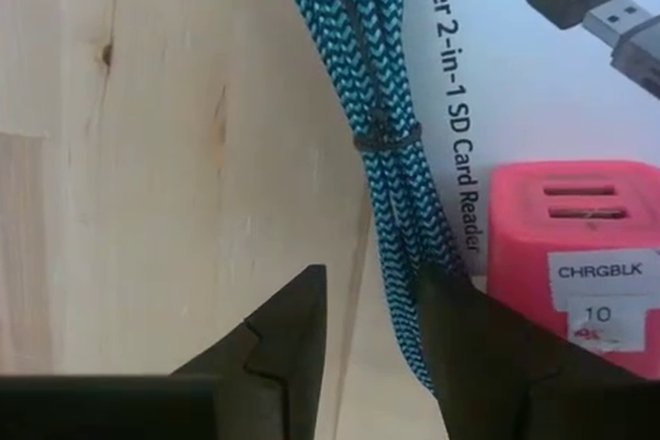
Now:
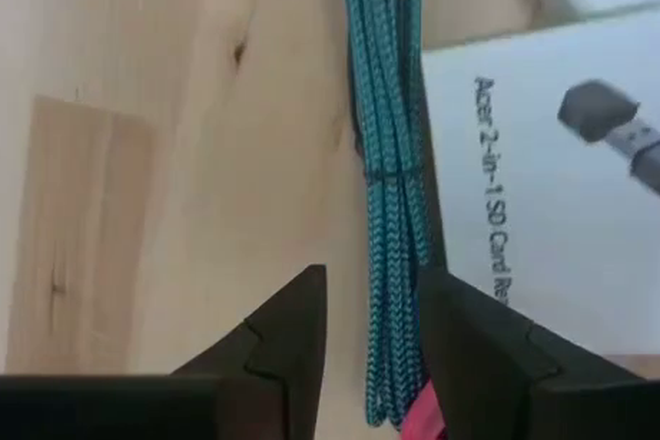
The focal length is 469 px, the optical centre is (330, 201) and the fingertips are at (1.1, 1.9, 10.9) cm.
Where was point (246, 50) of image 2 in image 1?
[114, 51]
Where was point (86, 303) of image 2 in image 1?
[4, 325]
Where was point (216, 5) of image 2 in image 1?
[75, 8]
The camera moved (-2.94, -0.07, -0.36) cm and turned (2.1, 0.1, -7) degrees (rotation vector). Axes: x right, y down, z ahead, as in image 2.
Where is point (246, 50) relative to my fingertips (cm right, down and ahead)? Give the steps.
In image 1: (114, 51)
Lens distortion: small
Without the rotation = (114, 51) rotated by (-2.1, -0.1, 7) degrees = (134, 45)
Disparity in x = 134 − 246 = -112 px
Pixels from centre = 134 − 330 = -196 px
Depth = (focal length × move right − pixels from centre × move ahead) ÷ disparity = (469 × (-2.94) − (-196) × (-0.36)) ÷ (-112) = (-1378.86 − 70.56) ÷ (-112) = -1449.42 ÷ (-112) = 12.9 cm
Right of the camera = (x − centre x) × depth ÷ focal length = (246 − 330) × 12.9 ÷ 469 = -2.3 cm
Down from the camera = (y − centre y) × depth ÷ focal length = (50 − 201) × 12.9 ÷ 469 = -4.2 cm
Offset = (right, down, depth) − fingertips = (-2.3, -4.2, 12.9) − (1.1, 1.9, 10.9) = (-3.4, -6.1, 2.0) cm
Between the fingers? no
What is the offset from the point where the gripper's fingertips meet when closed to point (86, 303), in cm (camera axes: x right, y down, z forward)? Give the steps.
In image 1: (4, 325)
Lens distortion: small
Without the rotation = (4, 325) rotated by (-2.1, -0.1, 7) degrees = (-14, 302)
Disparity in x = -14 − 86 = -100 px
Pixels from centre = -14 − 330 = -344 px
Depth = (focal length × move right − pixels from centre × move ahead) ÷ disparity = (469 × (-2.94) − (-344) × (-0.36)) ÷ (-100) = (-1378.86 − 123.84) ÷ (-100) = -1502.7 ÷ (-100) = 15.0 cm
Right of the camera = (x − centre x) × depth ÷ focal length = (86 − 330) × 15.0 ÷ 469 = -7.8 cm
Down from the camera = (y − centre y) × depth ÷ focal length = (303 − 201) × 15.0 ÷ 469 = 3.3 cm
Offset = (right, down, depth) − fingertips = (-7.8, 3.3, 15.0) − (1.1, 1.9, 10.9) = (-8.9, 1.4, 4.1) cm
Between the fingers? no
